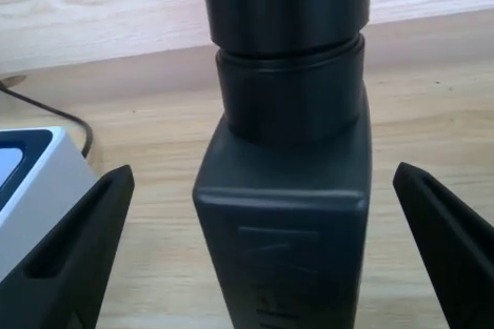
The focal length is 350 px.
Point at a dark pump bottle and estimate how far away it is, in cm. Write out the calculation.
Location: (282, 188)
Edges: (196, 180), (370, 180)
Size in pixels = 370 − 196 = 174 px
Physical size ≈ 3.2 cm
Depth = focal length × physical size ÷ size in pixels = 350 × 3.2 ÷ 174 = 6.4 cm
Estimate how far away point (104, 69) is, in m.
0.429
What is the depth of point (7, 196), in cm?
14.4
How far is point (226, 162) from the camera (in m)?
0.070
